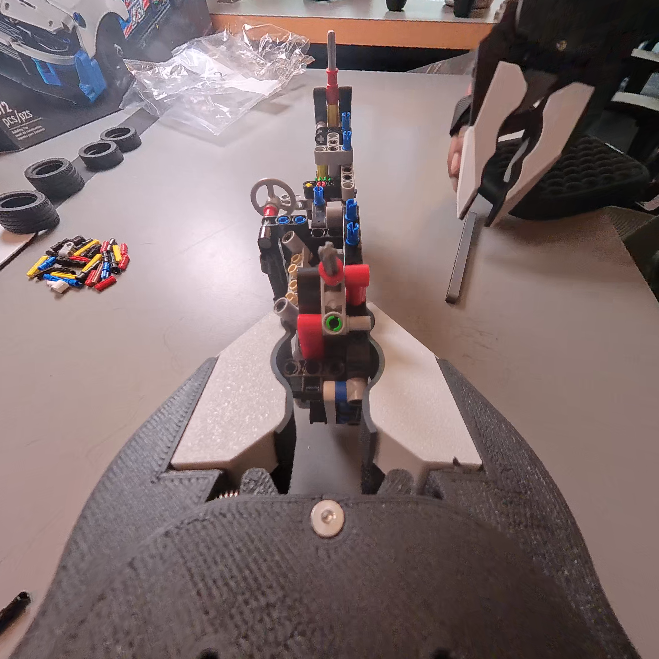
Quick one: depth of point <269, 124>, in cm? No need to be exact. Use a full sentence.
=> In this image, the depth of point <269, 124> is roughly 40 centimeters.
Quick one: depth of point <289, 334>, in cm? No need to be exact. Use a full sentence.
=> In this image, the depth of point <289, 334> is roughly 11 centimeters.
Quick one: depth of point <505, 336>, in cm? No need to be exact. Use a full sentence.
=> In this image, the depth of point <505, 336> is roughly 20 centimeters.
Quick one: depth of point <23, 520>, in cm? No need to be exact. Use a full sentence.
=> In this image, the depth of point <23, 520> is roughly 14 centimeters.
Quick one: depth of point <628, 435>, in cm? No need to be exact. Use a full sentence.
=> In this image, the depth of point <628, 435> is roughly 16 centimeters.
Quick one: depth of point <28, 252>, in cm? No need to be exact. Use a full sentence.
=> In this image, the depth of point <28, 252> is roughly 25 centimeters.
